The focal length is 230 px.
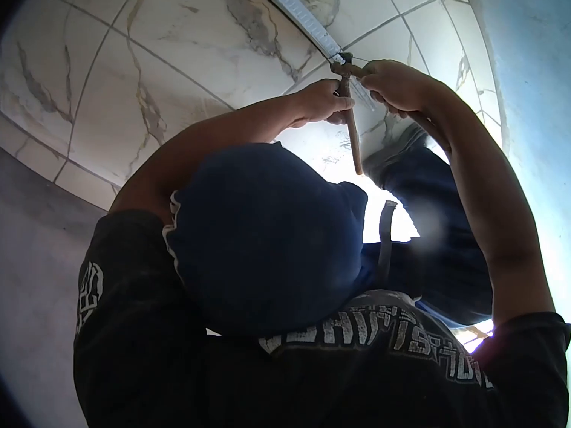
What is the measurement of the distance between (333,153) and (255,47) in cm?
34.5

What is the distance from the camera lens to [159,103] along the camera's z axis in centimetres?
39.6

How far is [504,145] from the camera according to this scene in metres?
0.475

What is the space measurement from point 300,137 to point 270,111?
26.6cm

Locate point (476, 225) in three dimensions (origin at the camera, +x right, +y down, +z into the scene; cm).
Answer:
(23.5, 1.6, 21.6)

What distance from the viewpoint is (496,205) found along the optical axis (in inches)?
6.66

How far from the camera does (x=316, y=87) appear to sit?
32.9 cm

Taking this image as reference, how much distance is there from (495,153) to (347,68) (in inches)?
10.44

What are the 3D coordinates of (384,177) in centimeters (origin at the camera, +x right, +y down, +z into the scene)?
(26.3, -9.9, 57.8)

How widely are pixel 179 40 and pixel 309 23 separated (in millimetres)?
232

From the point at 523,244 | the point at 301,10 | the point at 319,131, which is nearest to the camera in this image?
the point at 523,244

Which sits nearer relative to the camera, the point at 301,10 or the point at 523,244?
the point at 523,244

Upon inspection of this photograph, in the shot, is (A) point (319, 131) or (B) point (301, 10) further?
(A) point (319, 131)

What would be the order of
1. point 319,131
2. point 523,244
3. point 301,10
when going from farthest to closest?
point 319,131 → point 301,10 → point 523,244

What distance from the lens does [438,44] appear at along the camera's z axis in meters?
0.330

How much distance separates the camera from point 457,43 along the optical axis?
321 millimetres

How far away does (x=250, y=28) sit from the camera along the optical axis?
0.313 m

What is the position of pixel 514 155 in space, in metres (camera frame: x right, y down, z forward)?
(0.679, -0.176, 0.422)

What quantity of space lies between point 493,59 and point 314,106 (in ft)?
1.371

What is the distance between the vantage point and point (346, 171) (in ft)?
2.102

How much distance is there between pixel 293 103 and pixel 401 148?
1.253ft

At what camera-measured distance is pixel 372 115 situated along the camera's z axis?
499mm
